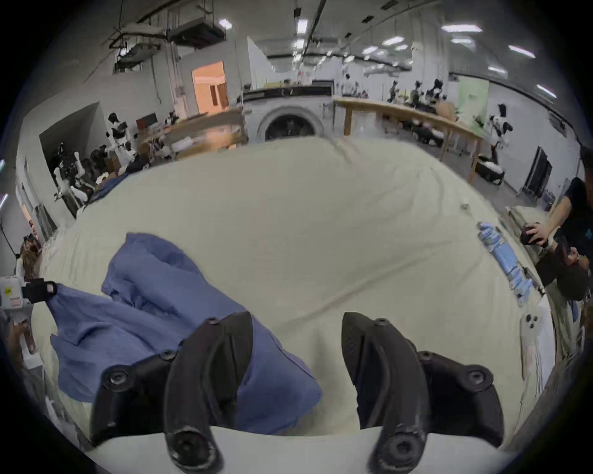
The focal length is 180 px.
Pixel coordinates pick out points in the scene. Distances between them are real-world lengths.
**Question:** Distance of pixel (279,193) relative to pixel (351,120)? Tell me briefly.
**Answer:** Estimated: 1063 mm.

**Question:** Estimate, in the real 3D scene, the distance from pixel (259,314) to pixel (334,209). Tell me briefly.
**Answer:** Roughly 221 mm.

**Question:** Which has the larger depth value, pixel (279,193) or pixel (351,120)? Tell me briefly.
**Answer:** Pixel (351,120).

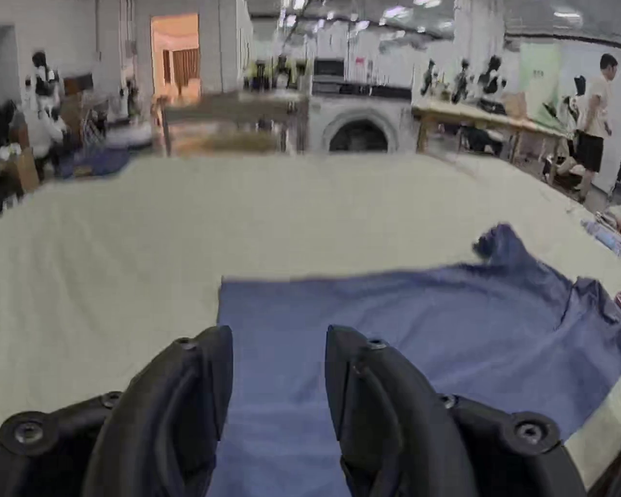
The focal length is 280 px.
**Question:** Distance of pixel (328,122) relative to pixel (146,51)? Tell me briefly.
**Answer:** Estimated: 5818 mm.

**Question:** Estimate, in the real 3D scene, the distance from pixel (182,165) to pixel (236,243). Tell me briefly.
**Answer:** Roughly 522 mm.

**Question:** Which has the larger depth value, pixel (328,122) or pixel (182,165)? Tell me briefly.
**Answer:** Pixel (328,122).

